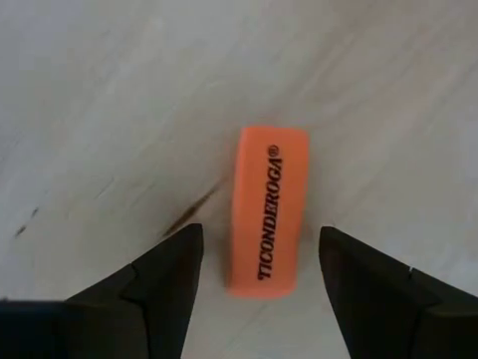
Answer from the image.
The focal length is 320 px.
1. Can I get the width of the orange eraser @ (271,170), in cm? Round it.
~2 centimeters.
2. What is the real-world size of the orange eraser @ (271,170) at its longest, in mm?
~50 millimeters.
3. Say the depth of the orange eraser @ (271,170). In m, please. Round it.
~0.09 meters.
